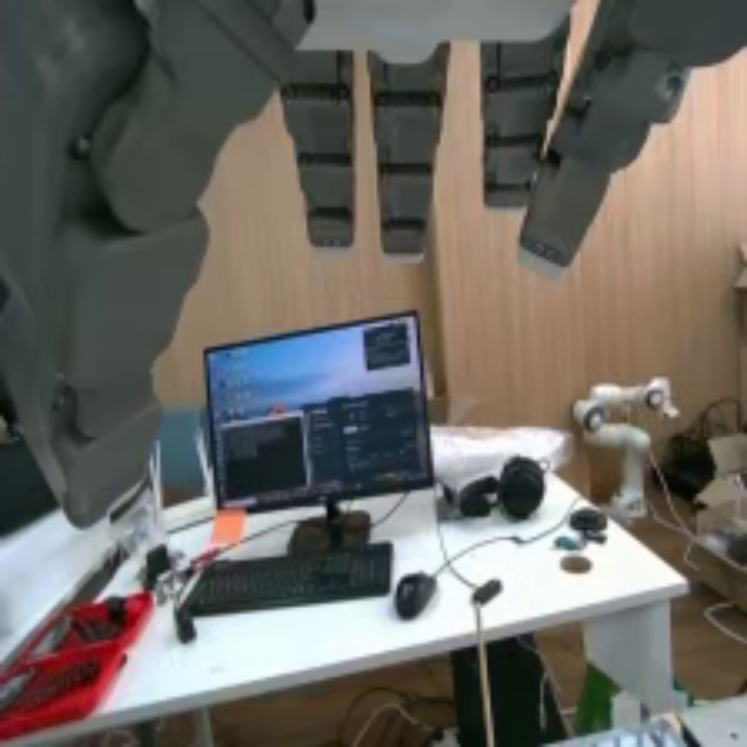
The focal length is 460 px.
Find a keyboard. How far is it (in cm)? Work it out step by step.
Location: (288, 581)
Edges: (193, 591), (392, 569)
Span in the image = √((392 − 193)² + (591 − 569)²) = 200 px
Actual span ≈ 43.1 cm
Distance from the camera = focal length × actual span / span in the image = 460 × 43.1 / 200 = 99.1 cm
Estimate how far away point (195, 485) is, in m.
2.410
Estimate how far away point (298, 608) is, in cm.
89.9
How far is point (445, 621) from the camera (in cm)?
79.6
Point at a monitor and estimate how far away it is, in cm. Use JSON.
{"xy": [318, 418], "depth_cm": 111.5}
